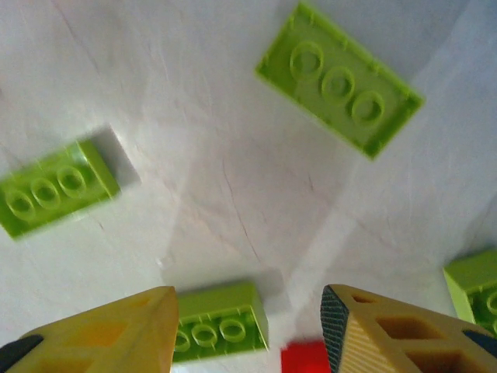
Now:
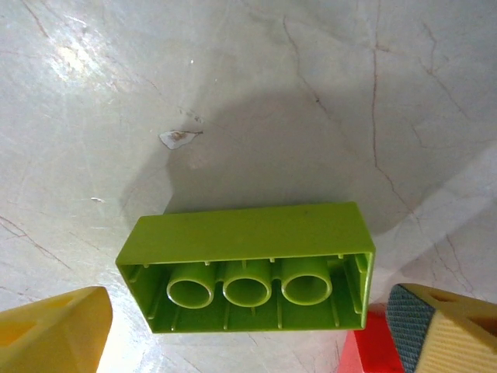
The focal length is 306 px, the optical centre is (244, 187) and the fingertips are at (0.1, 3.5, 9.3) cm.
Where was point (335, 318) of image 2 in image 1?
[252, 346]
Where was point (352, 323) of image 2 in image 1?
[260, 347]
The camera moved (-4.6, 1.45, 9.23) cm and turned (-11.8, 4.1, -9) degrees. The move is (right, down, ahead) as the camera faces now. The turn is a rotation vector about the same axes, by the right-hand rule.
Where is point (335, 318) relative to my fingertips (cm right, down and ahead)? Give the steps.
Same point in image 1: (252, 346)
Lens distortion: small
With the camera's turn undone = (252, 346) rotated by (11.8, -4.1, 9) degrees = (212, 271)
Shift in x = 212 - 335 = -123 px
Pixels from centre = 212 - 244 = -32 px
Depth = (focal length * move right - pixels from centre * move ahead) / shift = (306 * (-4.6) - (-32) * 9.23) / (-123) = (-1407.6 - (-295.36)) / (-123) = -1112.24 / (-123) = 9.0 cm
Right of the camera = (x - centre x) * depth / focal length = (335 - 244) * 9.0 / 306 = 2.7 cm
Down from the camera = (y - centre y) * depth / focal length = (318 - 187) * 9.0 / 306 = 3.9 cm
From the fingertips = (right, down, depth) - fingertips = (2.7, 3.9, 9.0) - (0.1, 3.5, 9.3) = (2.6, 0.4, -0.3) cm
Between the fingers? maybe
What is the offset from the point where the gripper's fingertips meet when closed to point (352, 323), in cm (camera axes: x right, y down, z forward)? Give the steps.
Same point in image 1: (260, 347)
Lens distortion: small
With the camera's turn undone = (260, 347) rotated by (11.8, -4.1, 9) degrees = (219, 273)
Shift in x = 219 - 352 = -133 px
Pixels from centre = 219 - 244 = -25 px
Depth = (focal length * move right - pixels from centre * move ahead) / shift = (306 * (-4.6) - (-25) * 9.23) / (-133) = (-1407.6 - (-230.75)) / (-133) = -1176.85 / (-133) = 8.8 cm
Right of the camera = (x - centre x) * depth / focal length = (352 - 244) * 8.8 / 306 = 3.1 cm
Down from the camera = (y - centre y) * depth / focal length = (323 - 187) * 8.8 / 306 = 3.9 cm
From the fingertips = (right, down, depth) - fingertips = (3.1, 3.9, 8.8) - (0.1, 3.5, 9.3) = (3.0, 0.4, -0.5) cm
Between the fingers? maybe
